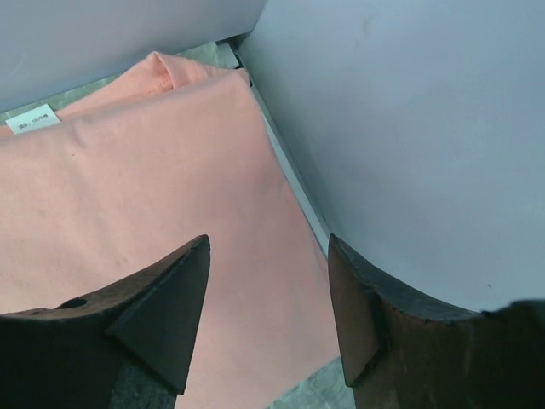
Operator: How far ahead of the fingertips, along the gripper's axis, is the pink cloth located at (153, 221)? Tell me briefly.
Robot: 36 mm in the pointing direction.
Operator: Looking at this frame, how far are the fingertips from the white label located at (32, 119)? Tell me briefly.
Robot: Approximately 164 mm.
Operator: How should I move, left or right, to get my gripper in line with the pink cloth located at (153, 221)? Tell me briefly.
Robot: Left, I think.
